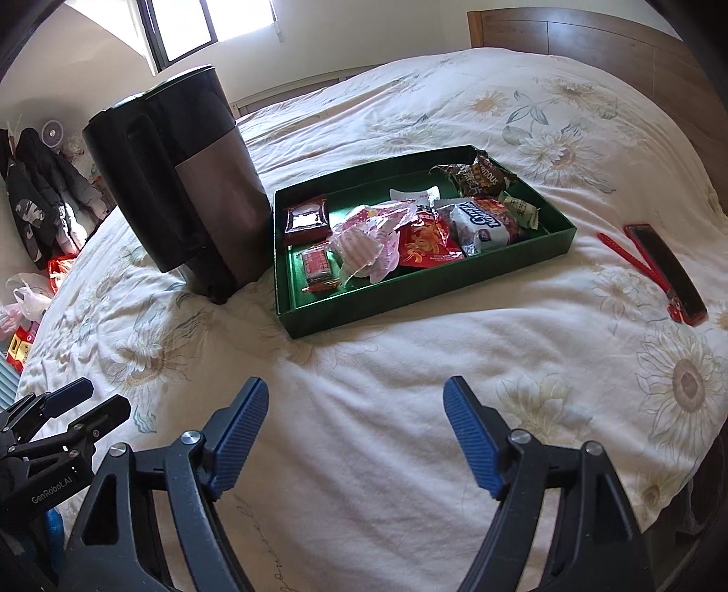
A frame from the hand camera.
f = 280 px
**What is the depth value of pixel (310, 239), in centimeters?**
The depth is 31.0 centimeters.

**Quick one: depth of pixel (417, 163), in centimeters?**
Its depth is about 36.2 centimeters.

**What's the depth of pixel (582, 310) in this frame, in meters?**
Its depth is about 0.173 meters.

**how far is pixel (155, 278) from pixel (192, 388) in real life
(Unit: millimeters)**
About 231 millimeters apart.

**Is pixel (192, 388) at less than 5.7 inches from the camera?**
No.

